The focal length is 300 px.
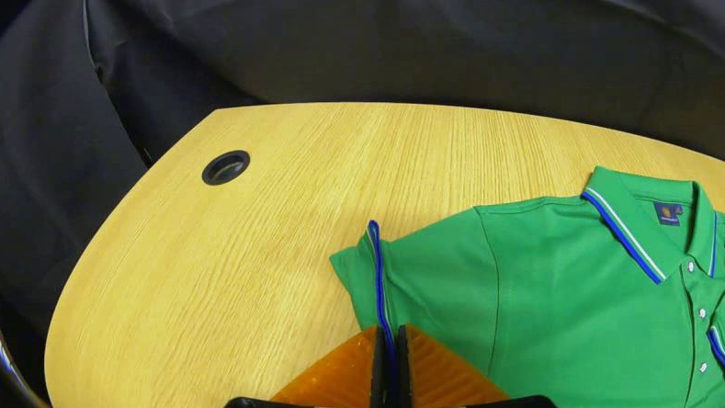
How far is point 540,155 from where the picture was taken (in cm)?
21.5

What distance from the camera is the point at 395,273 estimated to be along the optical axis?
165 mm

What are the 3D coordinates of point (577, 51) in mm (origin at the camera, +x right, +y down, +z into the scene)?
(204, -175, 194)

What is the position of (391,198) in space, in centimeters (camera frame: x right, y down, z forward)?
(2.1, -0.5, 20.7)

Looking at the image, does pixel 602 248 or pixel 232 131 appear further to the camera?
pixel 232 131

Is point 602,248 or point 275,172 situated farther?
point 275,172

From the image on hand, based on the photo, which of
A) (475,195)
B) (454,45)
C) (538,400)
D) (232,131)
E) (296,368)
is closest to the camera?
(538,400)

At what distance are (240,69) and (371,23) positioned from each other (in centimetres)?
18.2

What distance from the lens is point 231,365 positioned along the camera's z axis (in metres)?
0.132

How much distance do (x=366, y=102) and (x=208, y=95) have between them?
246 mm

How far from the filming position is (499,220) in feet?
0.573

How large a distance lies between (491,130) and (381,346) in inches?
8.98

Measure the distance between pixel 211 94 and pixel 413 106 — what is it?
0.963ft

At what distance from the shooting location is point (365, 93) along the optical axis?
0.310 meters

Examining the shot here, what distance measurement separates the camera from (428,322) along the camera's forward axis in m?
0.143

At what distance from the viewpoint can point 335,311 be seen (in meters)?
0.152

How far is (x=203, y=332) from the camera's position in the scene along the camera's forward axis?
148 mm

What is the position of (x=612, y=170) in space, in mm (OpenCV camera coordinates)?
(210, -35, 182)

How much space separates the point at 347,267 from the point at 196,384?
132 millimetres

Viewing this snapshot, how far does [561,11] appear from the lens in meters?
0.169

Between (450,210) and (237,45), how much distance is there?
33.2 centimetres

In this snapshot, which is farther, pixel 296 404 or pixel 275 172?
pixel 275 172

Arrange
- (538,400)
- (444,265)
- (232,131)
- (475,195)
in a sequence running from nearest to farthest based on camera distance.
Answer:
(538,400) < (444,265) < (475,195) < (232,131)
